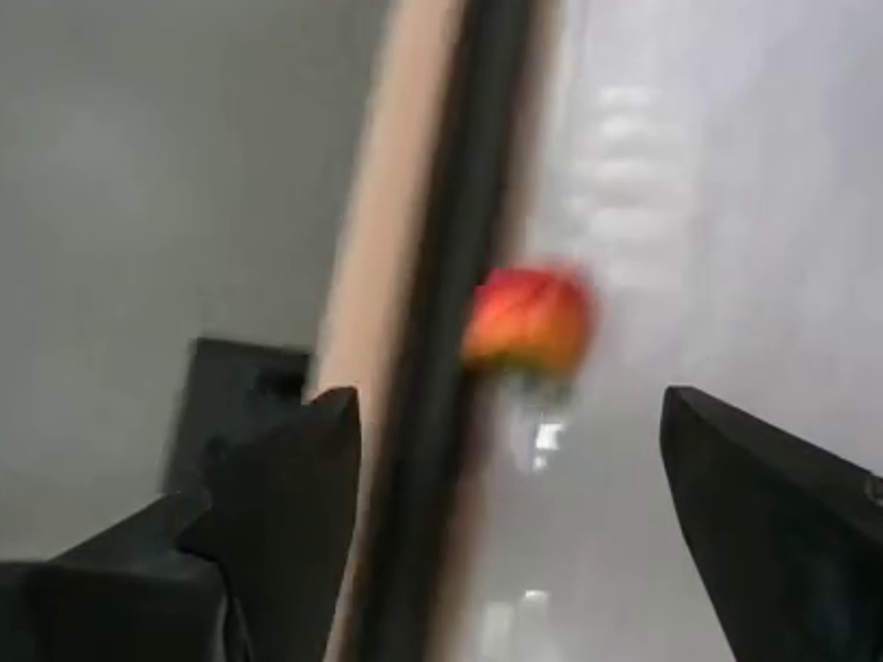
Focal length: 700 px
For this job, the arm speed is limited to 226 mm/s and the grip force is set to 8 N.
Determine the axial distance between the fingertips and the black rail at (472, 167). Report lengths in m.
About 0.089 m

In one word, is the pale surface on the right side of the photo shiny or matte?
Shiny

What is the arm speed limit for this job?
226 mm/s

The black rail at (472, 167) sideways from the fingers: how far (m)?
Left 0.003 m

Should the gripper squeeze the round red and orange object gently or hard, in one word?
Gently

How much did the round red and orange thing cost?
I can't tell its price from a photo.

